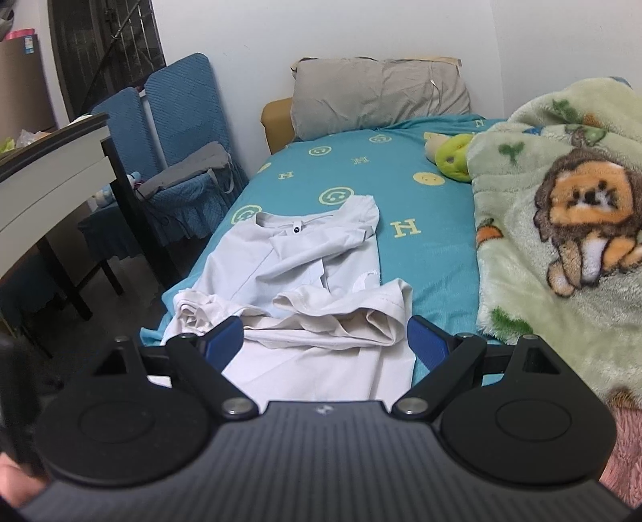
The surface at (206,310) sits 13 inches from the camera.
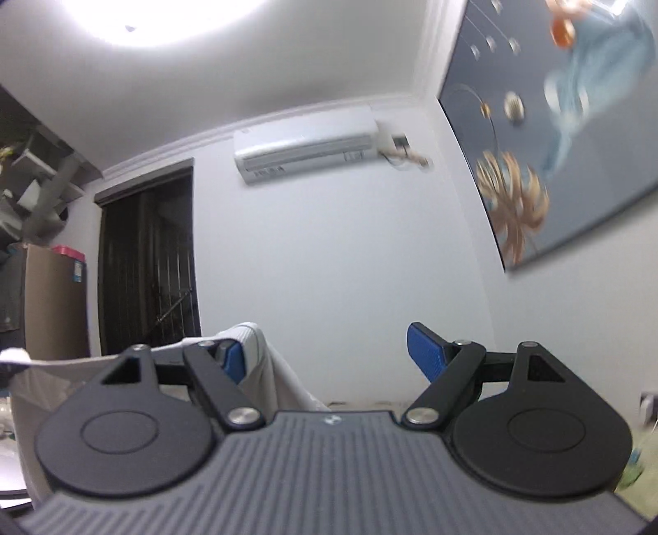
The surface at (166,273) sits 68 inches from the camera.
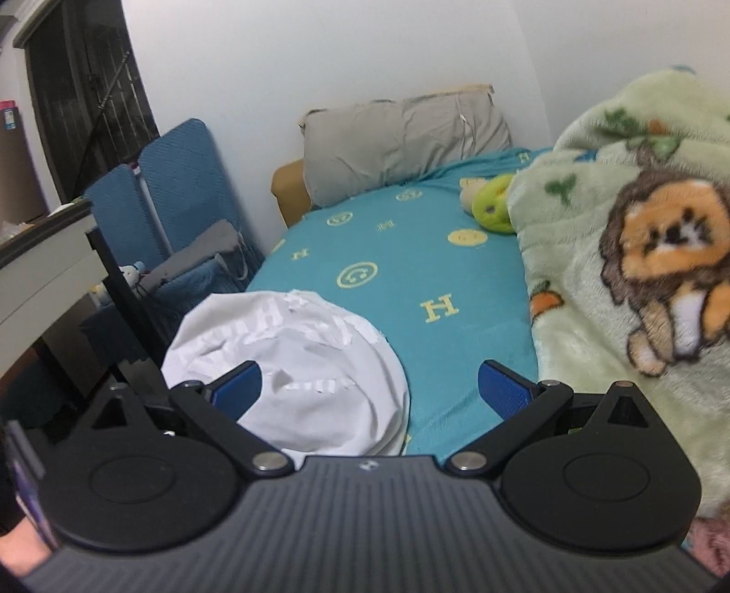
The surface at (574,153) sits 14 inches from the camera.
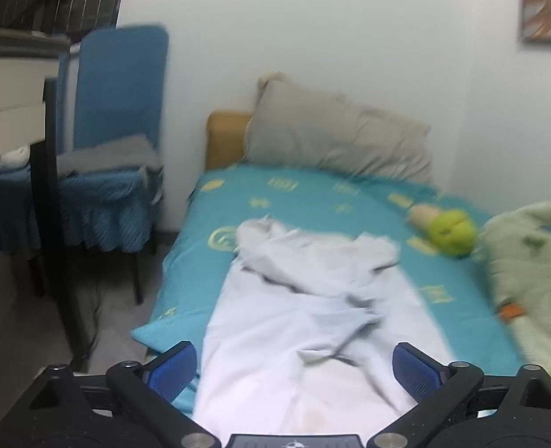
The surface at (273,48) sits 45 inches from the camera.
